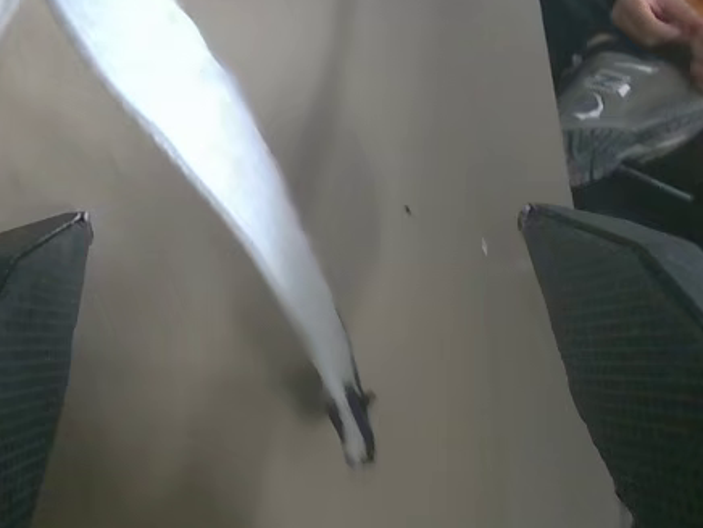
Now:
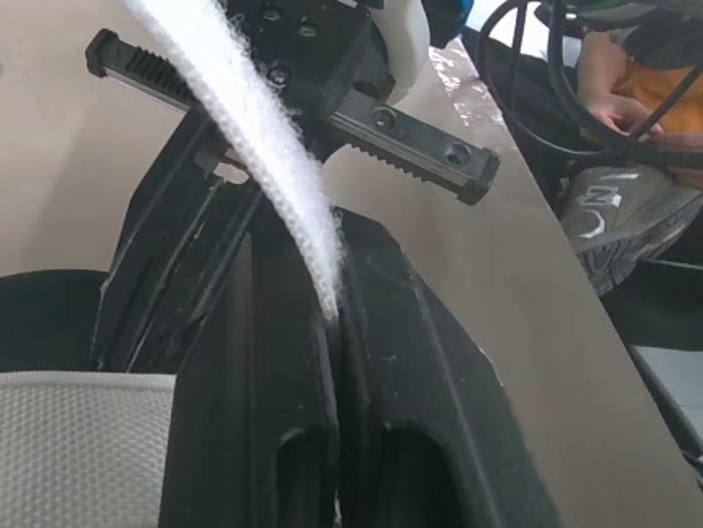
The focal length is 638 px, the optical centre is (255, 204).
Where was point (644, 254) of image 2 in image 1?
[632, 154]
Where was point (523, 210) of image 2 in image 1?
out of view
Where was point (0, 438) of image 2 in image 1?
out of view
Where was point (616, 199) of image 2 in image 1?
[624, 89]
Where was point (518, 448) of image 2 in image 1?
on the gripper
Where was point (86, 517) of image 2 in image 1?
out of view
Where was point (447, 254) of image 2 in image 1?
out of view
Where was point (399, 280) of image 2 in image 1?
on the gripper
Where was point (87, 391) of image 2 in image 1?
out of view
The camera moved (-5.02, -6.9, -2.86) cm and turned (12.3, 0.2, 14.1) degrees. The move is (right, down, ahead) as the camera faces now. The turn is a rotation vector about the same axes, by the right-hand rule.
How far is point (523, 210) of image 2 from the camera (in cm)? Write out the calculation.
Same point in image 1: out of view, so can't triangulate
Estimated depth ≈ 28.1 cm
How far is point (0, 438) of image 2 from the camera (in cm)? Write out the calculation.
Same point in image 1: out of view, so can't triangulate
Estimated depth ≈ 11.5 cm
